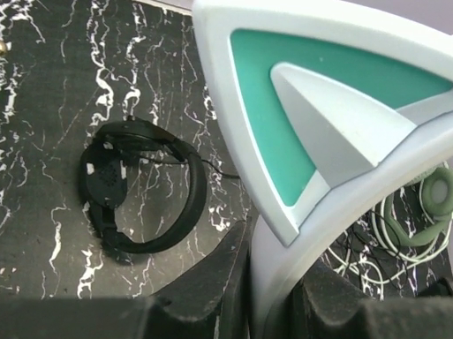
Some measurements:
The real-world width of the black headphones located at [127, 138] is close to 15.8 cm.
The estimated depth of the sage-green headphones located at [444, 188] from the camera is 78.7 cm.
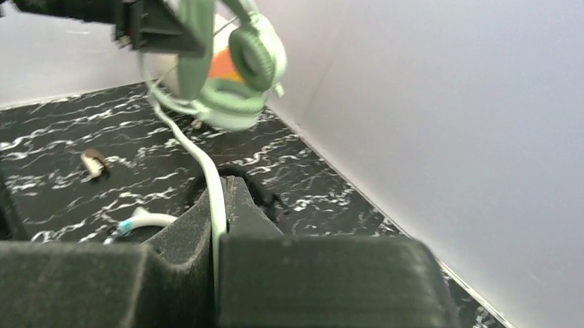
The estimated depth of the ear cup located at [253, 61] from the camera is 50.2 cm.
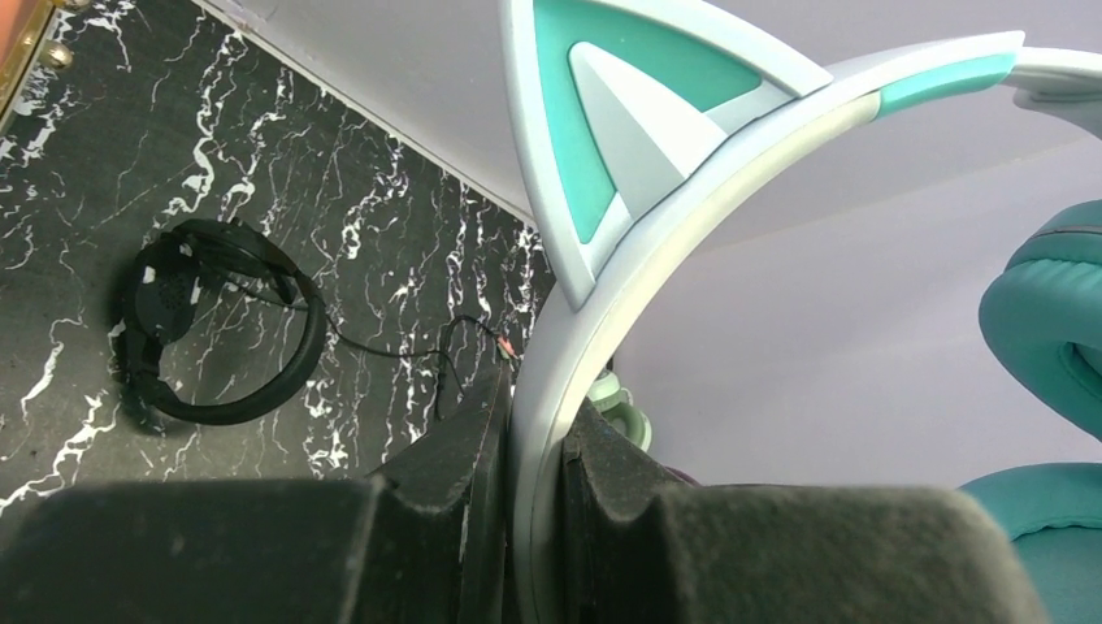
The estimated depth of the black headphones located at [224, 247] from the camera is 48.2 cm.
